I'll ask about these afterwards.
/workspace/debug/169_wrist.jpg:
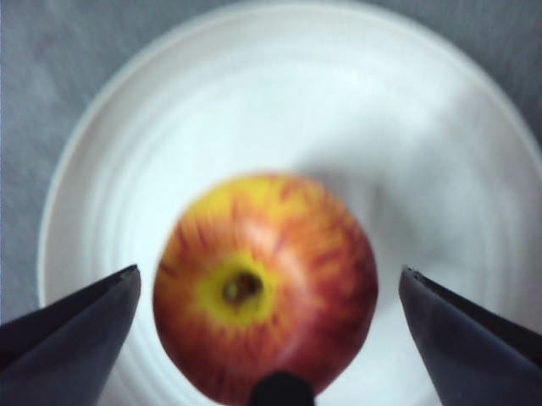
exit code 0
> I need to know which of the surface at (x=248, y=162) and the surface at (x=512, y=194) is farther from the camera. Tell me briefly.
My answer is the surface at (x=248, y=162).
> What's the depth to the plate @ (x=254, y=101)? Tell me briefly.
Looks like 6.5 inches.
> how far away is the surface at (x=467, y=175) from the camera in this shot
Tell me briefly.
Somewhere near 5.8 inches.
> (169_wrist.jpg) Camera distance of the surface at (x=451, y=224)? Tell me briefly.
The surface at (x=451, y=224) sits about 5.9 inches away.
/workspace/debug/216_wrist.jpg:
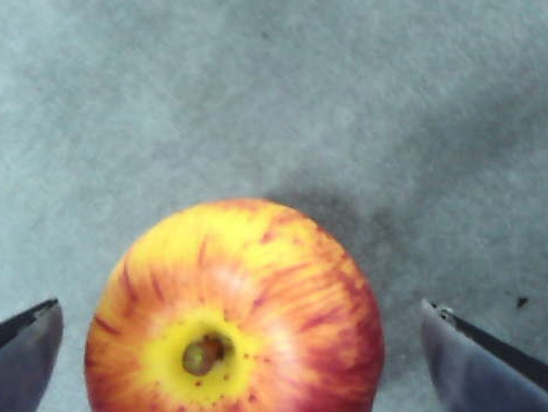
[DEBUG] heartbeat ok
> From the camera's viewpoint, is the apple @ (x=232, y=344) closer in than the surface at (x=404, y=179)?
yes
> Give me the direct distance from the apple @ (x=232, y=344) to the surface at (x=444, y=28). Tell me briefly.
Around 4.7 inches.
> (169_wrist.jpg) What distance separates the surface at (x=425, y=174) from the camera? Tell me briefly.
Close to 5.9 inches.
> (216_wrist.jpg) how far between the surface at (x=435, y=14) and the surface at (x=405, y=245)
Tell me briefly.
Straight line: 2.9 inches.
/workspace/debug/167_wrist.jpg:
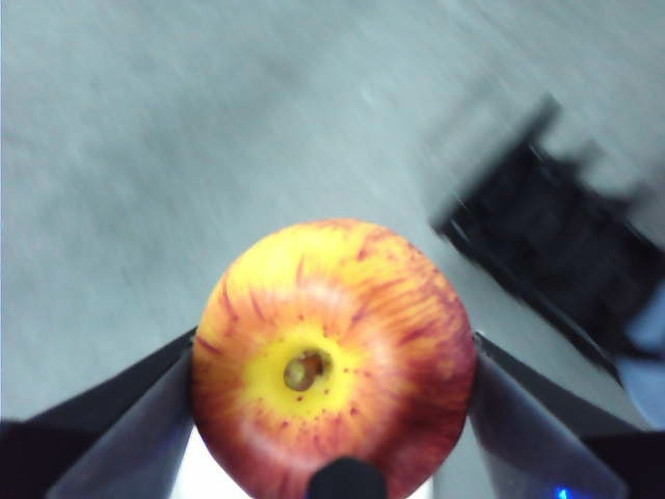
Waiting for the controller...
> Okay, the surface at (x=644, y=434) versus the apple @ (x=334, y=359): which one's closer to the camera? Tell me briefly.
It looks like the surface at (x=644, y=434) is nearer.
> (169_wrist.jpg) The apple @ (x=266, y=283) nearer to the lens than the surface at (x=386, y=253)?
yes
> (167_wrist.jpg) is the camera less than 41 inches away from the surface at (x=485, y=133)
yes
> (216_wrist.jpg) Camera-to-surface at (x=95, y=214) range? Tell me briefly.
The surface at (x=95, y=214) sits about 6.9 inches away.
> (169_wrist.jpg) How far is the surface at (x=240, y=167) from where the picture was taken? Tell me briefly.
Roughly 6.8 inches.
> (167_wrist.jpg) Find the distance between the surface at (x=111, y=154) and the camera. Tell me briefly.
It's 16.3 inches away.
